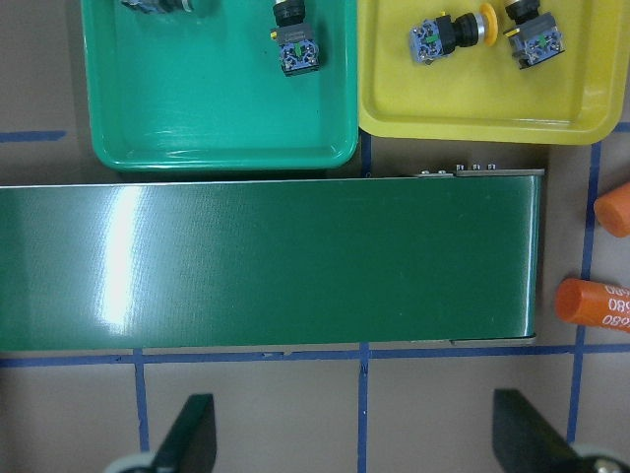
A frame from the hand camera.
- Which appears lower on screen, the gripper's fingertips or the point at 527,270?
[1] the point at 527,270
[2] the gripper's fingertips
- [2] the gripper's fingertips
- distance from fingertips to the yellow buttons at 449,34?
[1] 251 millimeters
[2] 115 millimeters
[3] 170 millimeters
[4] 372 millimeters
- [4] 372 millimeters
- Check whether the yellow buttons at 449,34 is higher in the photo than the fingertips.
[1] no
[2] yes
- [2] yes
